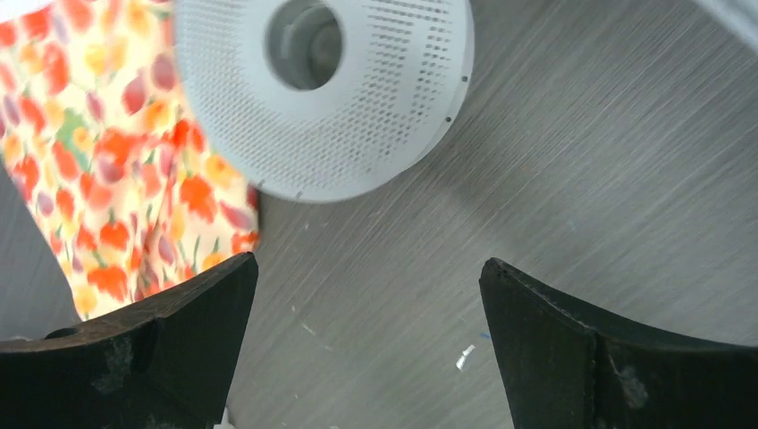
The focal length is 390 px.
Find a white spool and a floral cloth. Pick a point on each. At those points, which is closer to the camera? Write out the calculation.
White spool: at (319, 129), depth: about 24.8 cm
Floral cloth: at (140, 201), depth: about 37.4 cm
Compare the depths: 24.8 < 37.4
Answer: white spool
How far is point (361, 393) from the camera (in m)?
0.38
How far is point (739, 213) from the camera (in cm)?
24.7
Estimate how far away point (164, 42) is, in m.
0.30
